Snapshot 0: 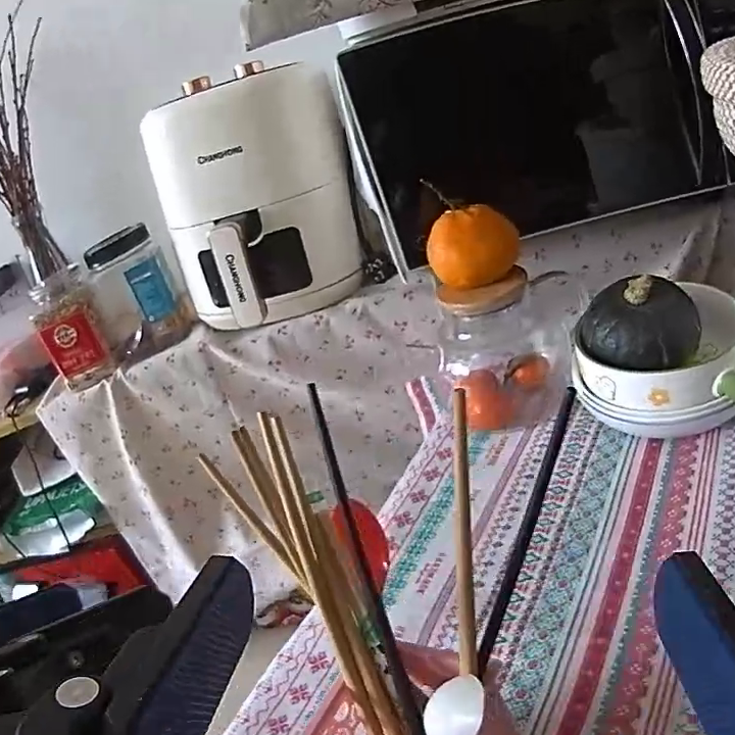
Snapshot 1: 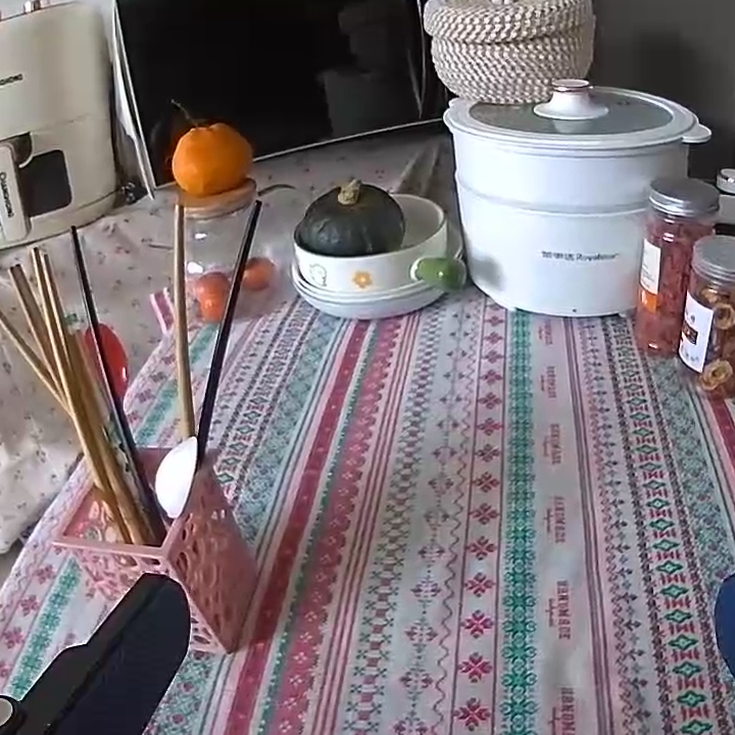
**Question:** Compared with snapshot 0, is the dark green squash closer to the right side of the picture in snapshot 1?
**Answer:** no

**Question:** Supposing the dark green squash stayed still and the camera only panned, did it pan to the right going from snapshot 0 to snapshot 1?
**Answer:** yes

